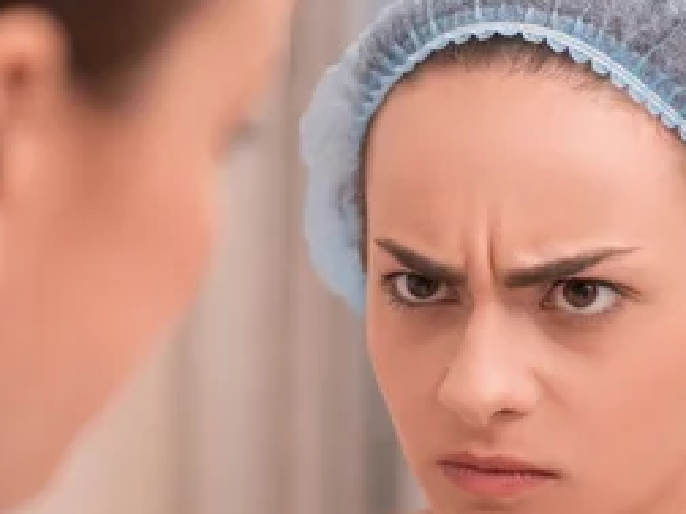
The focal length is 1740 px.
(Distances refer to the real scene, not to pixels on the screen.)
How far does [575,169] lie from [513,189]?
1.5 inches

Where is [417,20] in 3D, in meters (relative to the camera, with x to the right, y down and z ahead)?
(0.05, -0.14, 1.06)

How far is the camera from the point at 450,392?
979 mm

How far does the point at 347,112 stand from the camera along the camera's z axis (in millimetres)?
1128

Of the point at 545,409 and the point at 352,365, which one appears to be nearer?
the point at 545,409

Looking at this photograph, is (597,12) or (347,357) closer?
(597,12)

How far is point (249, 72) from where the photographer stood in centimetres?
58

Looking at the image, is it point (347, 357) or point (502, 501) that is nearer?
point (502, 501)

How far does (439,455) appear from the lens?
1.01 metres

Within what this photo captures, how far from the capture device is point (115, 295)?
567 millimetres

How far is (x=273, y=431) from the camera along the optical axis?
2.00m

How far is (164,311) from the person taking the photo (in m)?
0.59

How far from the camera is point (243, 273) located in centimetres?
200

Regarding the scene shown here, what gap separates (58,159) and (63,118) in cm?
1

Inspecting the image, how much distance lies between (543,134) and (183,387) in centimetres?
110

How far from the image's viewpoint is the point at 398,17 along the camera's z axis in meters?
1.07

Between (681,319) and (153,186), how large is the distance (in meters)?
0.53

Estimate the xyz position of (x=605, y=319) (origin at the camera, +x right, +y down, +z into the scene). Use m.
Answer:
(0.15, 0.04, 1.00)

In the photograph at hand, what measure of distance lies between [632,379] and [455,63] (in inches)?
8.4

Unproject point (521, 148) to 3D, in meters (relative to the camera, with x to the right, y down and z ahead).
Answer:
(0.10, -0.06, 0.99)

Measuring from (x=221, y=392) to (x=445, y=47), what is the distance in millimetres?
1035
